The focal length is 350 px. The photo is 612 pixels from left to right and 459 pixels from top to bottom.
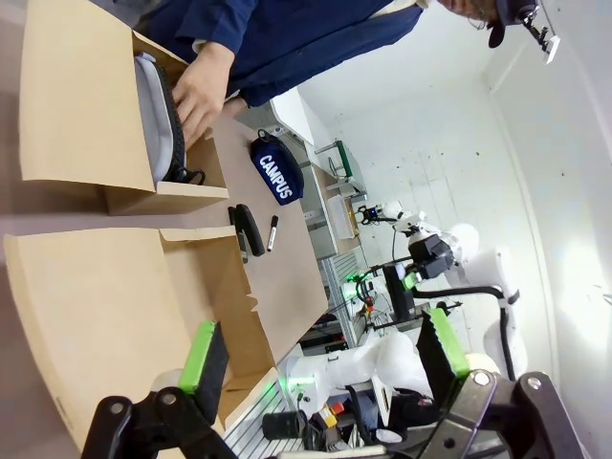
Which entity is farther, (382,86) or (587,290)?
(382,86)

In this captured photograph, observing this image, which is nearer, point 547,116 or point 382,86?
point 547,116

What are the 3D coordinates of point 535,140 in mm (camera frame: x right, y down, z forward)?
(2241, -926, 2795)

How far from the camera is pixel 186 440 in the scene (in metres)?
0.078

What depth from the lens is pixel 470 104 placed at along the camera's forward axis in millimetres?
3346

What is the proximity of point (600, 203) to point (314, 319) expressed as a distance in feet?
8.671

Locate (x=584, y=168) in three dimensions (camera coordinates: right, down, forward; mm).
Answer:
(2312, -547, 2179)

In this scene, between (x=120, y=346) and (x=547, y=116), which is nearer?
(x=120, y=346)

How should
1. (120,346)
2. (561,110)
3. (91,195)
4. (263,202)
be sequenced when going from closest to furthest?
(120,346) → (91,195) → (263,202) → (561,110)

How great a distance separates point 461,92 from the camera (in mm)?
3362

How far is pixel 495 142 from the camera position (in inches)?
129.76

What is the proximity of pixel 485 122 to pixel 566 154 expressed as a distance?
3.686ft

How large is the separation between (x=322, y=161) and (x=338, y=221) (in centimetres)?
43.4

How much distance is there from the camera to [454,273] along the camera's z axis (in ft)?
2.614

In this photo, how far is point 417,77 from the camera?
3.161 m

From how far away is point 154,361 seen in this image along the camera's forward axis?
0.273 metres

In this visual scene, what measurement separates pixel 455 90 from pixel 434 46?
862mm

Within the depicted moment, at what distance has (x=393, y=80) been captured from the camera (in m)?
3.144

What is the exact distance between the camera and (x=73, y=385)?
0.176m

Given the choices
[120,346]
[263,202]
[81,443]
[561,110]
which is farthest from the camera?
[561,110]

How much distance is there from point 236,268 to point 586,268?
3289 mm

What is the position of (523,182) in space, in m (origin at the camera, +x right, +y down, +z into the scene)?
(2.348, -0.567, 3.213)

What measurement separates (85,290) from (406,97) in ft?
12.671
